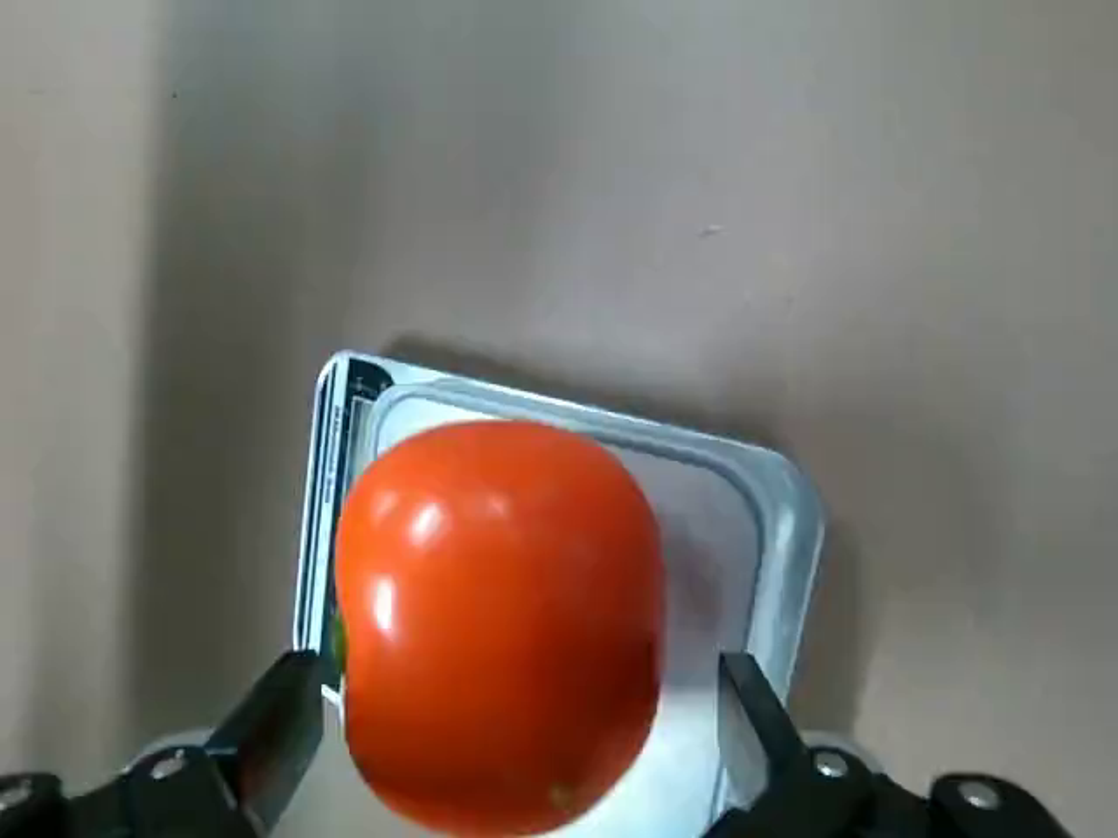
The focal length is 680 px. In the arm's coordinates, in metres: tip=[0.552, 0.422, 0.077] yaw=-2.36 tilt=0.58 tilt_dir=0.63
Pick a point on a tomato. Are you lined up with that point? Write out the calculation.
Tomato: at (498, 563)
Where the gripper would land: (524, 658)
Offset right in the image: about 0.012 m (measured in the arm's xy plane; from this camera angle, the point appears left of the landing spot)
Offset up in the image: about 0.029 m
Image right, in the arm's axes = (cos(yaw), sin(yaw)) = (cos(-2.36), sin(-2.36)) = (-0.710, -0.704)
Image up, in the arm's axes = (-sin(yaw), cos(yaw)) = (0.704, -0.710)
Move = offset right * image right + offset up * image up = 0.012 * (-0.710, -0.704) + 0.029 * (0.704, -0.710) = (0.012, -0.029) m
Target = tip + move = (0.552, 0.422) + (0.012, -0.029) = (0.564, 0.393) m
Length of the move = sqrt(0.012^2 + (-0.029)^2) = 0.031 m
Lined up (within 0.02 m)? 0.031 >= 0.02, so no
